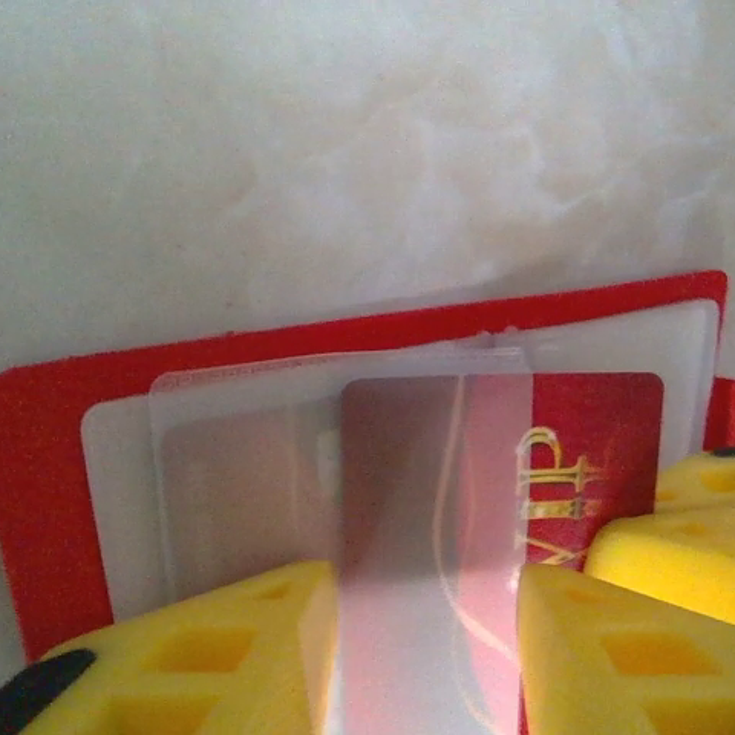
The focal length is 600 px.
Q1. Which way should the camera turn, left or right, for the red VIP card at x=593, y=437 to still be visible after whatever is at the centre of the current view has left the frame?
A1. right

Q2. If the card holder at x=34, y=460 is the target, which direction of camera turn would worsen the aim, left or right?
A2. right

